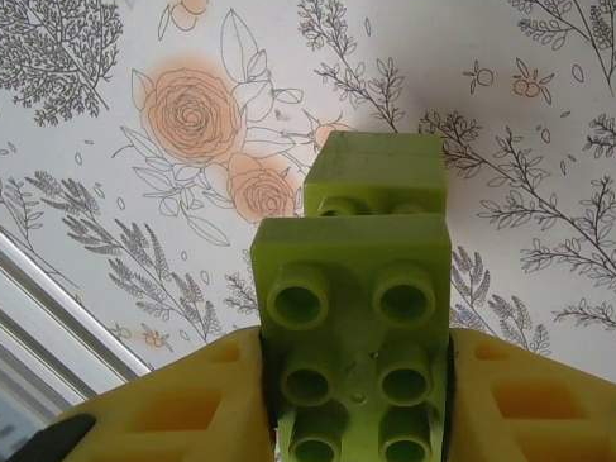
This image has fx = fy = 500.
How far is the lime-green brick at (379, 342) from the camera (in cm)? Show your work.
Actual size ≈ 3.2 cm
Endpoints: (263, 346), (448, 341)
Size in the image = √((448 - 263)² + (346 - 341)²) = 185 px
Distance from the camera = focal length · actual size / size in the image = 500 · 3.2 / 185 = 8.6 cm
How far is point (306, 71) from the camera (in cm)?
17.8
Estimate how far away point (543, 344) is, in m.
0.21
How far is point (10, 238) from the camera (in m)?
0.23
